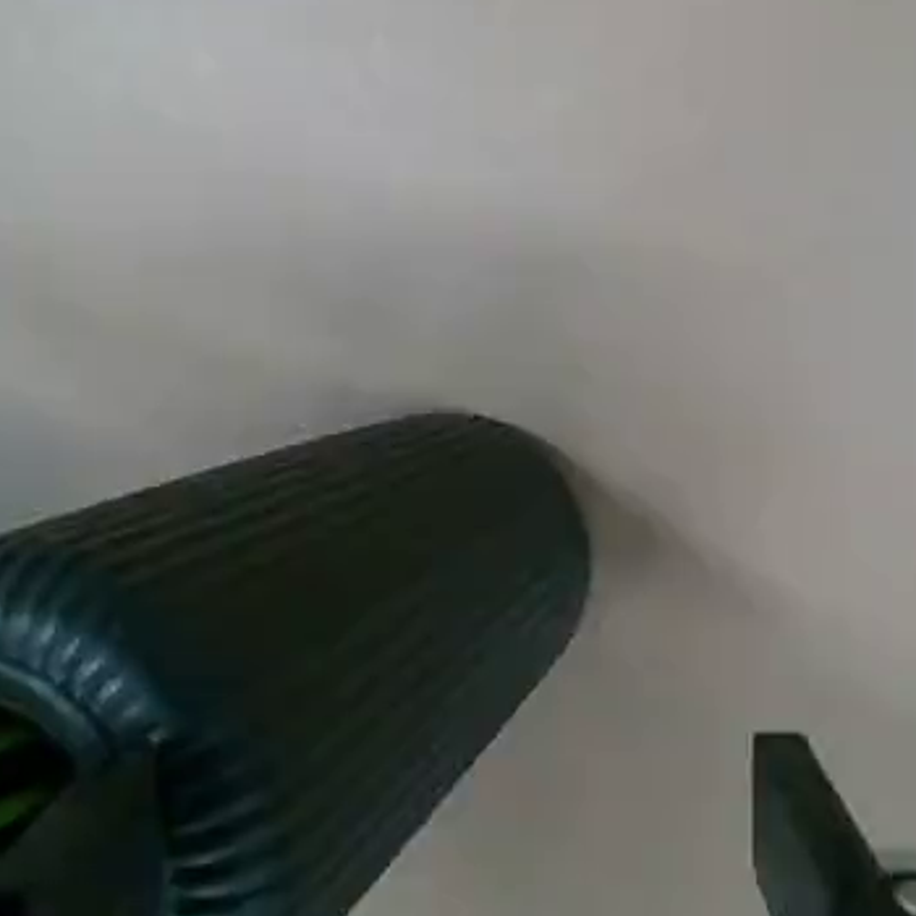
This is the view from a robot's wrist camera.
Operator: Euclidean distance, fingertips → the ribbed vase at (x=310, y=629)? (in cm) Roughly is fine.
Robot: 4 centimeters.
